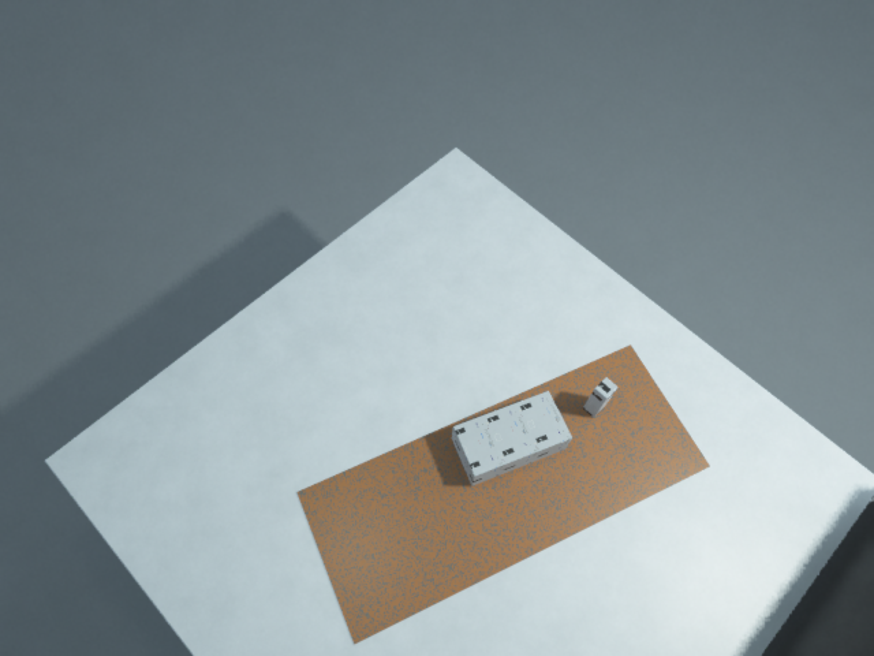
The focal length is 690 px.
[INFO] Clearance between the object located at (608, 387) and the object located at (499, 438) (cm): 6.1 centimeters
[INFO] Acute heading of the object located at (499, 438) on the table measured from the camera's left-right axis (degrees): 22 degrees
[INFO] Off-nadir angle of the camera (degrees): 27 degrees
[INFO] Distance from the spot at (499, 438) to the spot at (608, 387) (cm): 19.4 centimeters
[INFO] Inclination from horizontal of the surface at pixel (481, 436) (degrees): 0 degrees
